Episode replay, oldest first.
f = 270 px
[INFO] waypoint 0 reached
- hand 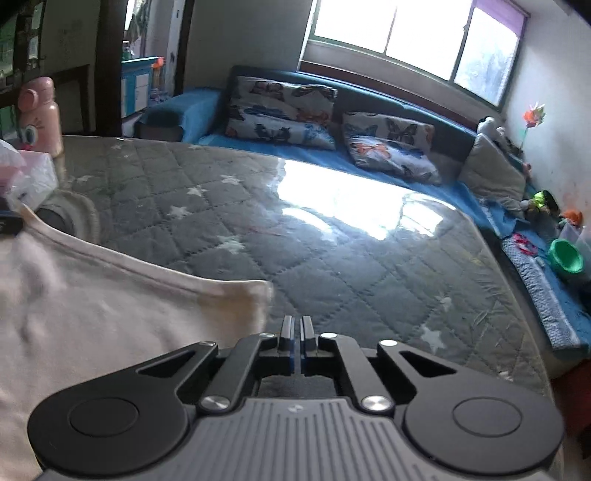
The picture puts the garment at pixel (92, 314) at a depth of 15.2 cm.
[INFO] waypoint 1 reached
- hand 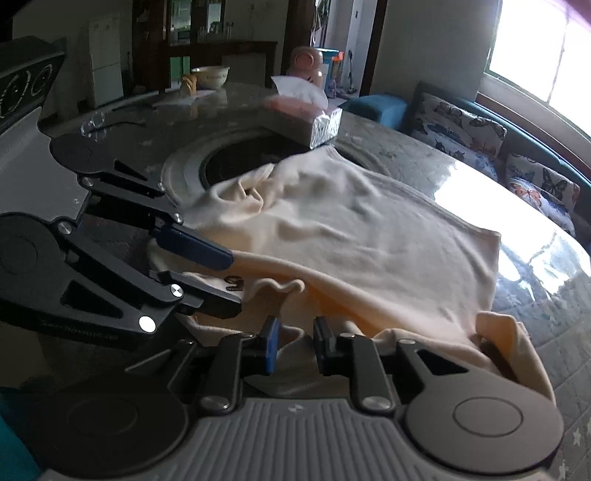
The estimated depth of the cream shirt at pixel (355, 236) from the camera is 26.2 cm.
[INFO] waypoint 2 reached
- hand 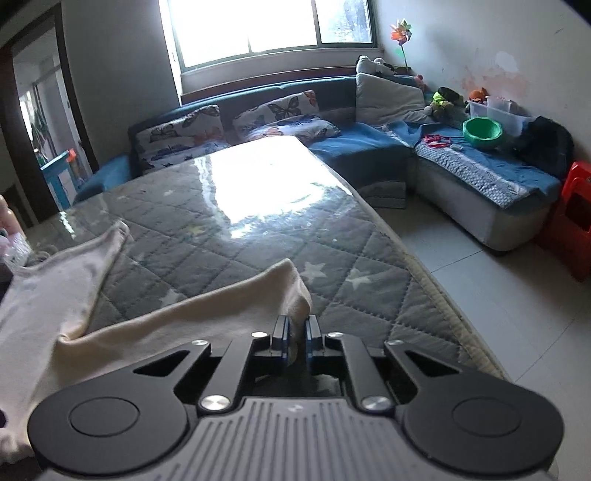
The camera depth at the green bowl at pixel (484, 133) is 120.6 cm.
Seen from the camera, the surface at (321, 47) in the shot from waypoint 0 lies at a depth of 178.0 cm.
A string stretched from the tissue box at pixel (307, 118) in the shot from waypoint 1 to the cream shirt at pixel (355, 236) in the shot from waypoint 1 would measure 23.0 cm.
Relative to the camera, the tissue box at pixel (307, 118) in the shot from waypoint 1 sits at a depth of 38.2 cm.
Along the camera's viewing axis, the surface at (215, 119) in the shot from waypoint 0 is 135.5 cm out.
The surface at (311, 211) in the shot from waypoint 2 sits 30.1 cm from the camera.
